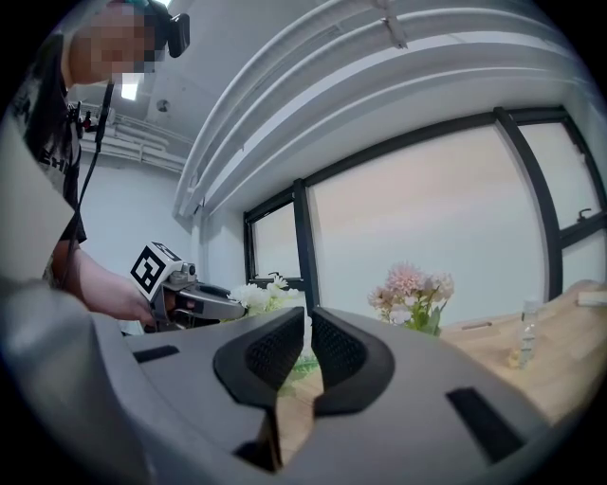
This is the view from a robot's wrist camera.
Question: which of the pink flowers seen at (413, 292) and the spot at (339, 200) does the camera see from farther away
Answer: the spot at (339, 200)

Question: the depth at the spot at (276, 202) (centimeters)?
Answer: 139.0 centimeters

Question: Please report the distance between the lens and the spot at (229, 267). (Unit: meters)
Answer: 1.531 meters

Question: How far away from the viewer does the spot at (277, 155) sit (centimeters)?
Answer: 102.5 centimeters

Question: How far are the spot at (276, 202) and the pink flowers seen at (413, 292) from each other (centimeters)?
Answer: 138.0 centimeters

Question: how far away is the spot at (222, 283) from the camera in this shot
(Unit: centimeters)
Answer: 157.1 centimeters

